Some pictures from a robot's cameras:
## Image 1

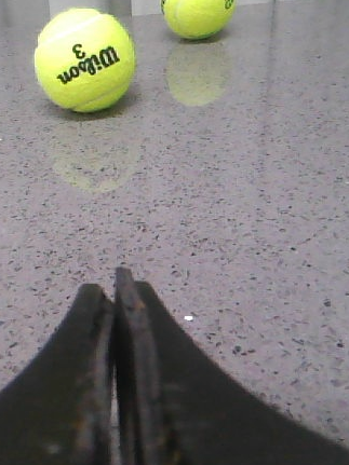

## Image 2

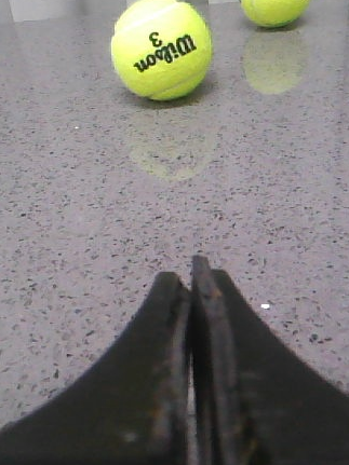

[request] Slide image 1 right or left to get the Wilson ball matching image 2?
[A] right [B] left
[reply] A
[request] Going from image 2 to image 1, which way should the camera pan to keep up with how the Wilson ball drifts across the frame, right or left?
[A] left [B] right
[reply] A
